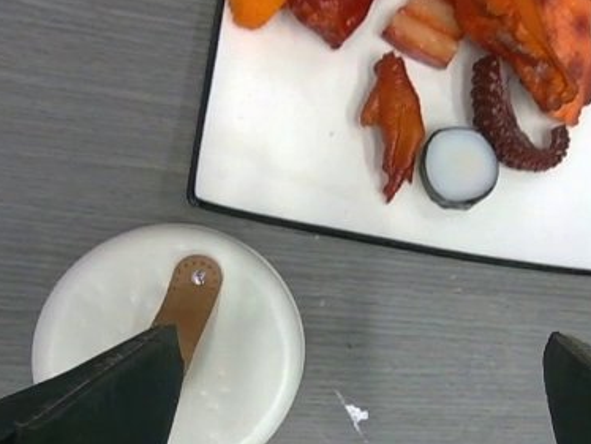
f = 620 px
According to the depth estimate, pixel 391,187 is 0.271m from the camera.
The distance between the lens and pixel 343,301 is 0.283m.
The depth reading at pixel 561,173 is 0.286m.
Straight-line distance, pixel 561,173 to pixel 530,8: 0.076m.
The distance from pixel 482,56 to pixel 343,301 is 0.133m.
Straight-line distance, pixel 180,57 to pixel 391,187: 0.110m.
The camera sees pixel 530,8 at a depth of 0.268m.
